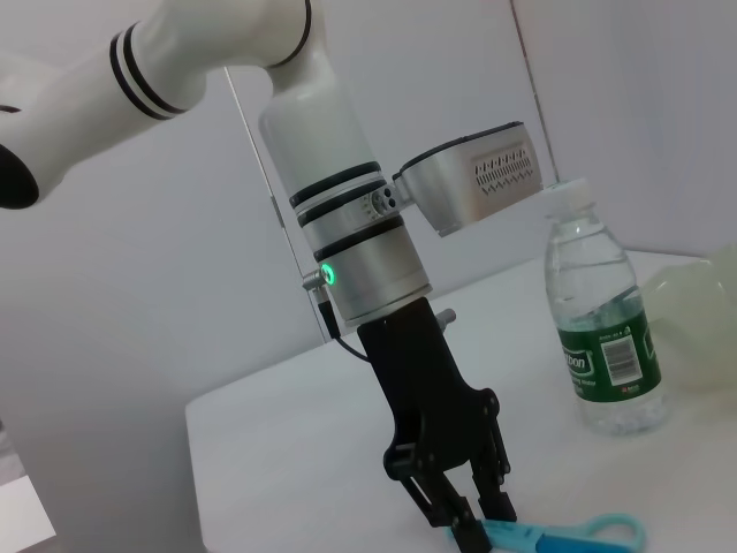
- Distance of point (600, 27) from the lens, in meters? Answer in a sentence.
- Point (600, 27) sits 0.820 meters from the camera.
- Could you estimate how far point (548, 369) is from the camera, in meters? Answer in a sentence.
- From the lens, point (548, 369) is about 0.642 meters away.
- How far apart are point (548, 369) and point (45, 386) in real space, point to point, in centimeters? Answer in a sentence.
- The real-world distance between point (548, 369) and point (45, 386) is approximately 59.4 centimeters.
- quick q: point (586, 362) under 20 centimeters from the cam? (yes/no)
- no
